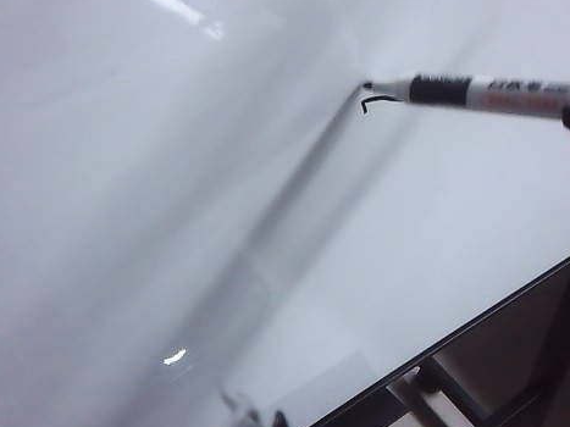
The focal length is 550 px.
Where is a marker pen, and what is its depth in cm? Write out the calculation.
Pixel: (481, 93)
Edges: (517, 114), (520, 80)
Span in the image = sqrt((520 - 517)^2 + (114 - 80)^2) = 34 px
Real span: about 1.4 cm
Distance from the camera = focal length * real span / span in the image = 550 * 1.4 / 34 = 22.6 cm
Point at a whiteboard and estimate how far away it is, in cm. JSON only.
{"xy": [169, 216], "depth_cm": 26.1}
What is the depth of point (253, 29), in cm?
23.3
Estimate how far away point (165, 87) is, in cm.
22.4
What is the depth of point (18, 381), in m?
0.265
